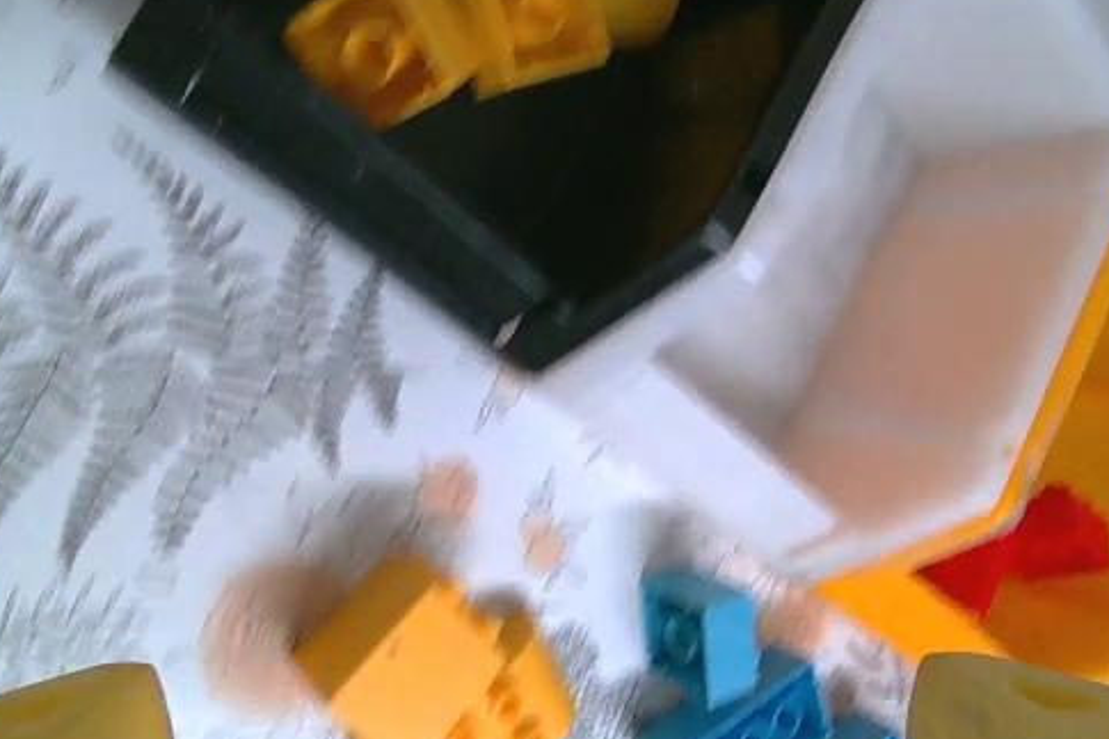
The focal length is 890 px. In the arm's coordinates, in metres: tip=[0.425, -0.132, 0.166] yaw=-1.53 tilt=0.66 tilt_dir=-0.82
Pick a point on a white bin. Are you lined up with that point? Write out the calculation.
White bin: at (927, 280)
Spot straight below the gripper: (231, 492)
Gap right in the picture ≈ 0.214 m
Gap up in the picture ≈ 0.054 m
Picture right, in the arm's axes = (cos(yaw), sin(yaw)) = (cos(-1.53), sin(-1.53)) = (0.041, -0.999)
Picture up, in the arm's axes = (-sin(yaw), cos(yaw)) = (0.999, 0.041)
Move = gap right × picture right + gap up × picture up = 0.214 × (0.041, -0.999) + 0.054 × (0.999, 0.041) = (0.063, -0.212) m
New position = tip + move = (0.425, -0.132) + (0.063, -0.212) = (0.488, -0.344) m
Length of the move = √(0.063² + (-0.212)²) = 0.221 m
Lined up (within 0.02 m)? 0.221 ≥ 0.02, so no
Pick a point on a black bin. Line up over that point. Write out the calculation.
Black bin: at (675, 142)
Spot straight below the gripper: (231, 492)
Gap right in the picture ≈ 0.100 m
Gap up in the picture ≈ 0.086 m
Picture right, in the arm's axes = (cos(yaw), sin(yaw)) = (cos(-1.53), sin(-1.53)) = (0.041, -0.999)
Picture up, in the arm's axes = (-sin(yaw), cos(yaw)) = (0.999, 0.041)
Move = gap right × picture right + gap up × picture up = 0.100 × (0.041, -0.999) + 0.086 × (0.999, 0.041) = (0.090, -0.096) m
New position = tip + move = (0.425, -0.132) + (0.090, -0.096) = (0.515, -0.228) m
Length of the move = √(0.090² + (-0.096)²) = 0.132 m
Lined up already (within 0.02 m)? 0.132 ≥ 0.02, so no
